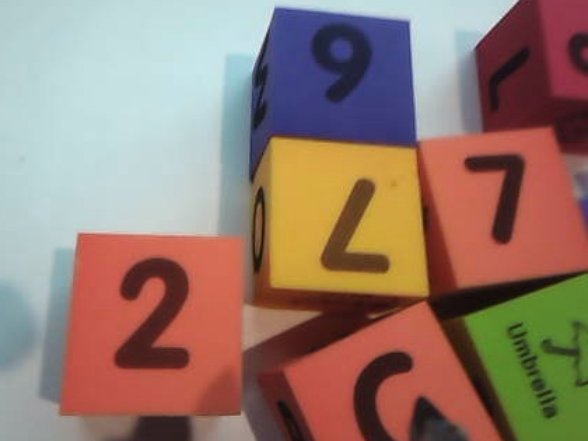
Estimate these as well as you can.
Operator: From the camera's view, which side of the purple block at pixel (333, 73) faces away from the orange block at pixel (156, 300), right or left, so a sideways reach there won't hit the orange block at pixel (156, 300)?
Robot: Right.
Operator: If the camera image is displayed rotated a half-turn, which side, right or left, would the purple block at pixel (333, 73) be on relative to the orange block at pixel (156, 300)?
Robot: Left.
